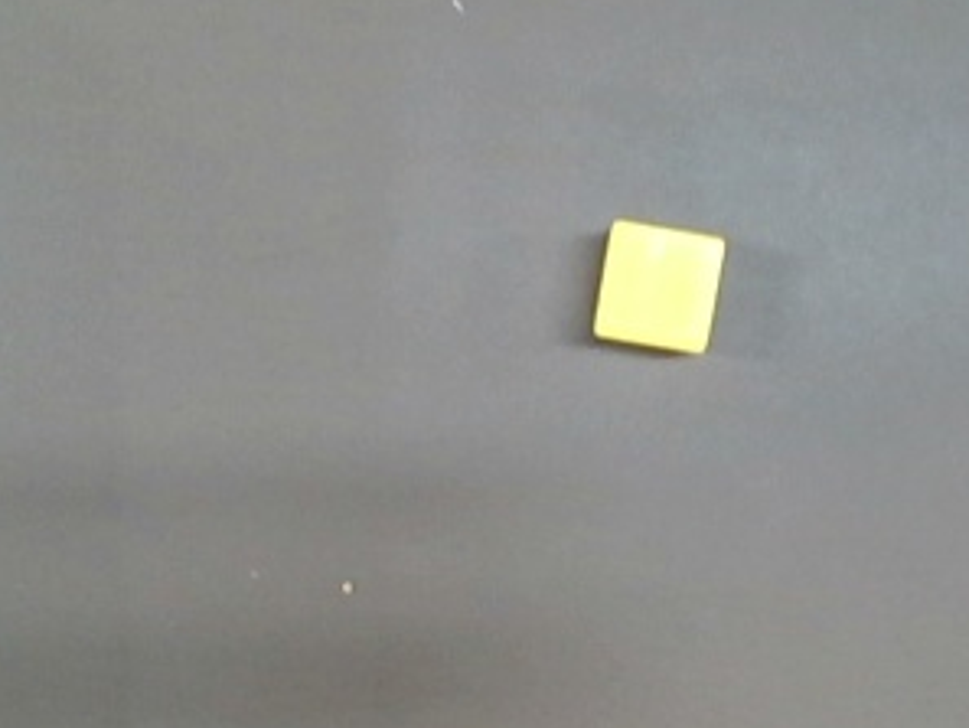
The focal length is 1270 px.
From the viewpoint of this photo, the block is 0.539 m away.
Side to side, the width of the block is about 0.054 m.
